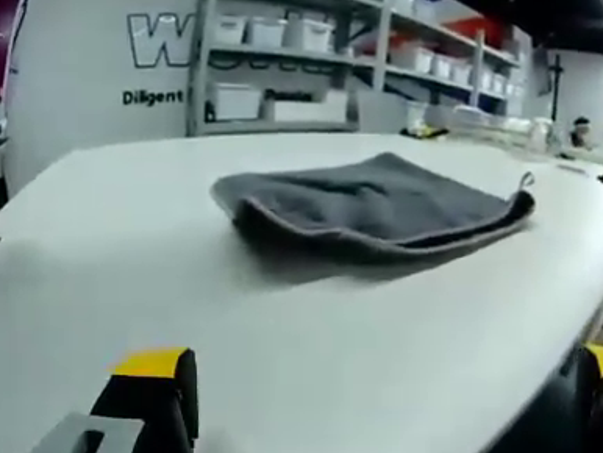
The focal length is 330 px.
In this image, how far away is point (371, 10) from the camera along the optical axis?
255.3 cm

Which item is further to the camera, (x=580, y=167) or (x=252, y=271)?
(x=580, y=167)

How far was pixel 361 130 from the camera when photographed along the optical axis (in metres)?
2.39

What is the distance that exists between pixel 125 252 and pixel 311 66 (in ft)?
10.24

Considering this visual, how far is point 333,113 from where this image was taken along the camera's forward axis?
2.79 m

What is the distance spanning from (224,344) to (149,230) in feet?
0.68

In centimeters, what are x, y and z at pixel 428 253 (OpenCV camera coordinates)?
(12.2, 2.7, 30.5)

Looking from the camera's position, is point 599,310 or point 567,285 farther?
point 567,285

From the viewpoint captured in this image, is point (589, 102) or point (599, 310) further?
point (589, 102)

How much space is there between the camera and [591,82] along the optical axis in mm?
3788

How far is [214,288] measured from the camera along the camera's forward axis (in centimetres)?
24.8

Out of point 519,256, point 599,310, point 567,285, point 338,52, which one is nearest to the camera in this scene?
point 599,310

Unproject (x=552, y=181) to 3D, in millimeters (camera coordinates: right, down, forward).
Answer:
(650, -114, 684)

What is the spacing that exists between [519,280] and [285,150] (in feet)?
2.37

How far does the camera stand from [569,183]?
680 mm

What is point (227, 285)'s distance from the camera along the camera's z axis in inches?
9.91

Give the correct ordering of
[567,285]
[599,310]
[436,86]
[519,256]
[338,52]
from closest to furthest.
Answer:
[599,310] < [567,285] < [519,256] < [338,52] < [436,86]

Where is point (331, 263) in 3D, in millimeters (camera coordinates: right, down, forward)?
(26, 32, 289)

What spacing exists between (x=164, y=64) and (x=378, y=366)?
2.86 metres

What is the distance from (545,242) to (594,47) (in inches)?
256.57

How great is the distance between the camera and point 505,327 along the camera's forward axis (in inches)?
7.45

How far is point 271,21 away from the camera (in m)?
2.18

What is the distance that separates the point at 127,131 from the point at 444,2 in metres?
4.17
